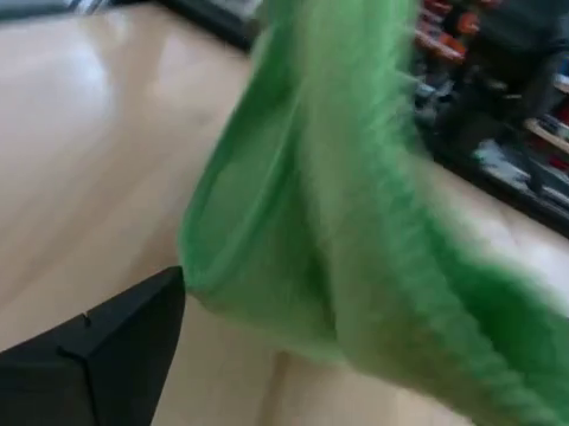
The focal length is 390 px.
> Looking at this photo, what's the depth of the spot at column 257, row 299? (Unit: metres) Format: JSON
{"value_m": 0.109}
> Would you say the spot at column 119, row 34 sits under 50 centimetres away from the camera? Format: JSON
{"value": true}
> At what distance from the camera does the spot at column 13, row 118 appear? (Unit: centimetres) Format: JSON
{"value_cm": 17.9}
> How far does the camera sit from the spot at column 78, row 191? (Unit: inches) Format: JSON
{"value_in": 6.5}
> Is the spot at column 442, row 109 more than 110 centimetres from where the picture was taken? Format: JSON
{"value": false}
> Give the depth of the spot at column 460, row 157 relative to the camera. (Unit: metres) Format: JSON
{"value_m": 0.419}
